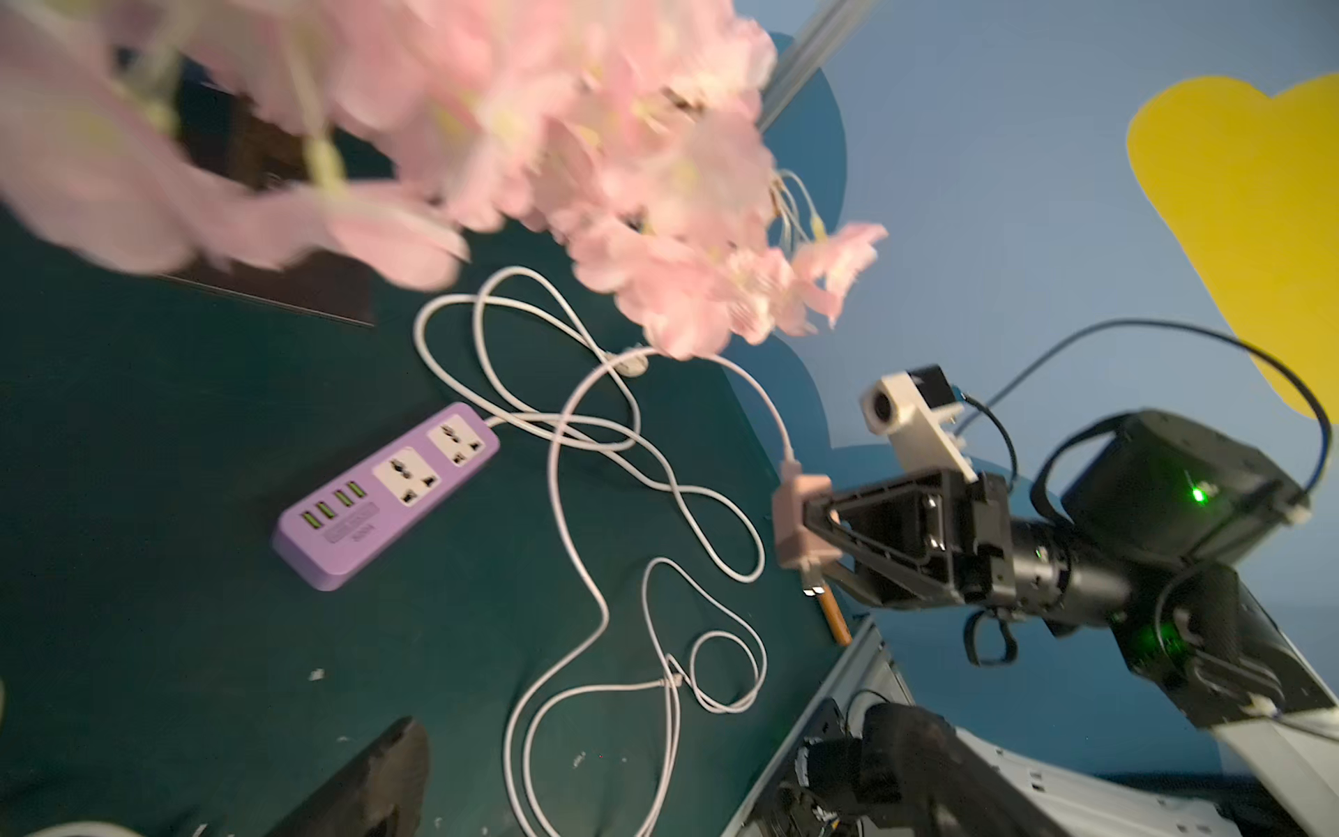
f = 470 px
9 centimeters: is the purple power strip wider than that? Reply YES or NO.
NO.
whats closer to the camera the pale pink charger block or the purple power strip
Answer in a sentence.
Measured from the camera, the closer of the pale pink charger block and the purple power strip is the pale pink charger block.
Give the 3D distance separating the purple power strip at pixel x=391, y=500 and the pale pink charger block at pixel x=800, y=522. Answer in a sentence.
Taking depth into account, the purple power strip and the pale pink charger block are 26.4 centimeters apart.
